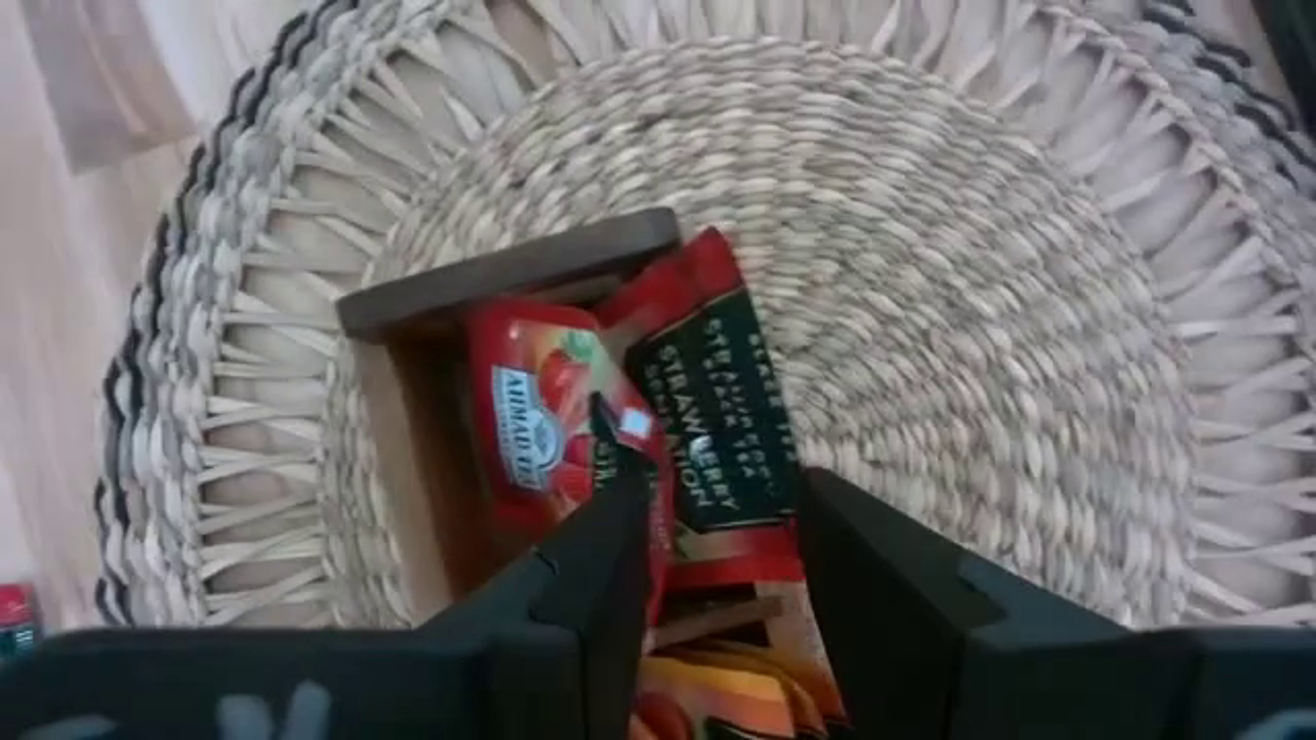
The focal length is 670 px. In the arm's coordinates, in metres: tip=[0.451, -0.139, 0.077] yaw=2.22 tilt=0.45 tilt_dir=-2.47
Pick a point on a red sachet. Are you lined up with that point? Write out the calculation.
Red sachet: pixel (689, 391)
Where the gripper would land: (717, 480)
Gap right in the image ≈ -0.005 m
Gap up in the image ≈ 0.017 m
Image right, in the arm's axes = (cos(yaw), sin(yaw)) = (cos(2.22), sin(2.22)) = (-0.605, 0.797)
Image up, in the arm's axes = (-sin(yaw), cos(yaw)) = (-0.797, -0.605)
Move = gap right × image right + gap up × image up = -0.005 × (-0.605, 0.797) + 0.017 × (-0.797, -0.605) = (-0.011, -0.014) m
New position = tip + move = (0.451, -0.139) + (-0.011, -0.014) = (0.440, -0.153) m
Distance to move = √((-0.011)² + (-0.014)²) = 0.018 m
Lined up (within 0.02 m)? 0.018 < 0.02, so yes
